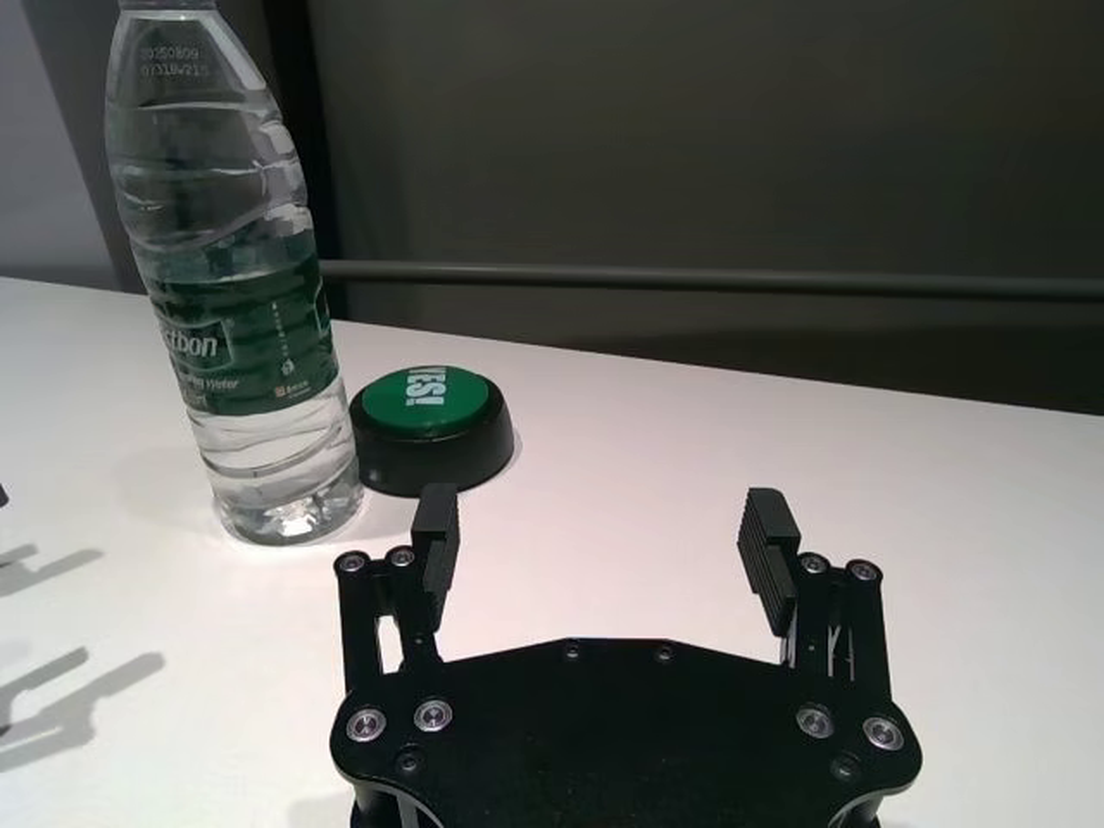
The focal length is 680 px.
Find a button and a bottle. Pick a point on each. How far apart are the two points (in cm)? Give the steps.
Button: pixel (433, 416), depth ≈ 33.3 cm
Bottle: pixel (233, 278), depth ≈ 23.9 cm
Gap in the image plane ≈ 7.2 cm
Depth gap = 33.3 − 23.9 = 9.4 cm
Straight-line distance = √(gap in the image plane² + depth gap²) = √(7.2² + 9.4²) = 11.8 cm
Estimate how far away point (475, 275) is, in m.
0.77
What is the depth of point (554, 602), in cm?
27.4
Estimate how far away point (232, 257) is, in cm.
23.6
